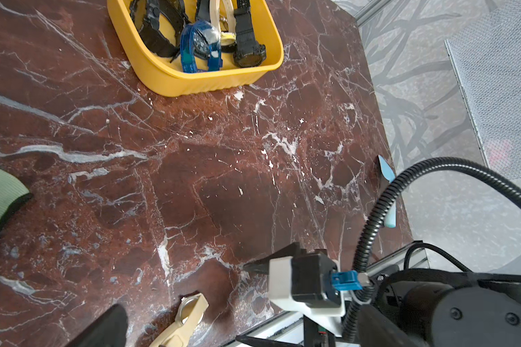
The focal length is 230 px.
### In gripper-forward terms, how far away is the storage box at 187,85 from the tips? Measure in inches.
Approximately 10 inches.

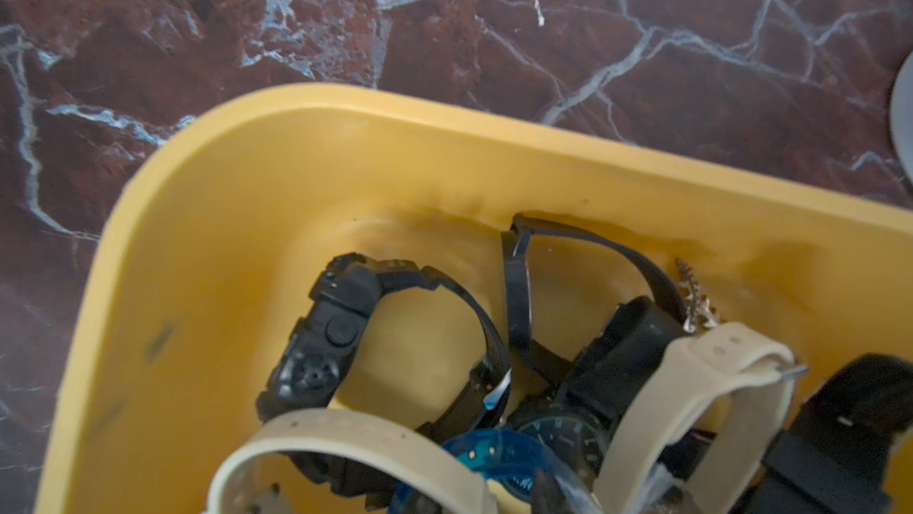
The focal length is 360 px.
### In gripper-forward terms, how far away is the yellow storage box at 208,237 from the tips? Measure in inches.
Approximately 1 inch.

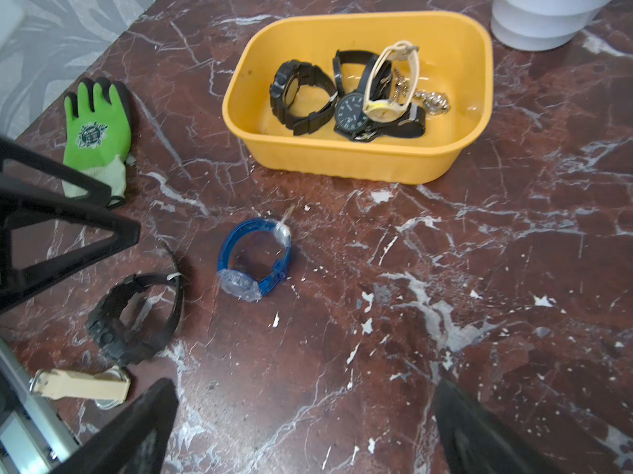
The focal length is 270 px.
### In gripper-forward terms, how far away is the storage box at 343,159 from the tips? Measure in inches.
Approximately 8 inches.

